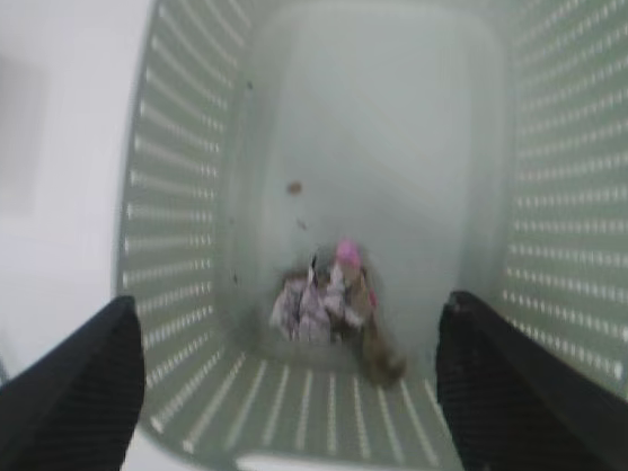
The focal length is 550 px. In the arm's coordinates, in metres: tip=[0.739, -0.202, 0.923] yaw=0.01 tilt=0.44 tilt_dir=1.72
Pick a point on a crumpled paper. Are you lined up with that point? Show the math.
Crumpled paper: at (325, 301)
Going straight down, the gripper lands at: (301, 254)
Gap right in the picture ≈ 0.010 m
Gap up in the picture ≈ -0.019 m
Picture right, in the arm's axes = (cos(yaw), sin(yaw)) = (cos(0.01), sin(0.01)) = (1.000, 0.010)
Picture up, in the arm's axes = (-sin(yaw), cos(yaw)) = (-0.010, 1.000)
Move = gap right * picture right + gap up * picture up = 0.010 * (1.000, 0.010) + (-0.019) * (-0.010, 1.000) = (0.010, -0.019) m
Target = tip + move = (0.739, -0.202) + (0.010, -0.019) = (0.749, -0.221) m
Length of the move = sqrt(0.010^2 + (-0.019)^2) = 0.021 m
Lined up (within 0.02 m)? 0.021 >= 0.02, so no
